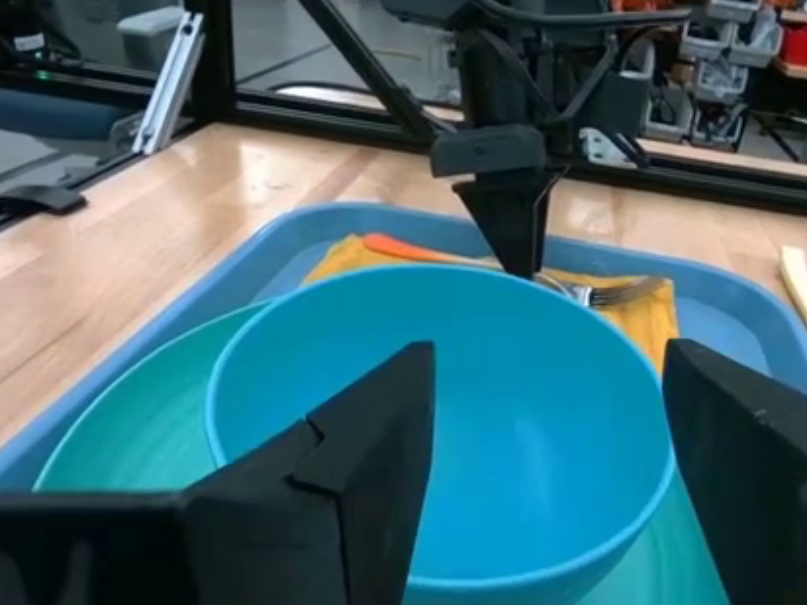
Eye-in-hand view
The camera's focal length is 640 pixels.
Relative to my fingers, the yellow-orange napkin near (643, 318) is on my right.
Relative to my fingers, the yellow-handled knife near (800, 282) is on my right.
Relative to my fingers, the bowl near (551, 445) is on my right.
Seen from the wrist camera, the bowl near (551, 445) sits off the gripper axis vertically, at 0.100 metres down.
Along the gripper's pointing direction, the yellow-handled knife near (800, 282) lies ahead of the fingertips by 0.337 metres.
